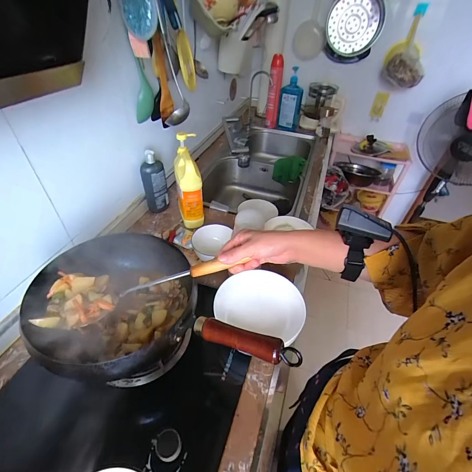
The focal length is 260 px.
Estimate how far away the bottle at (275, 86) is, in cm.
133.5
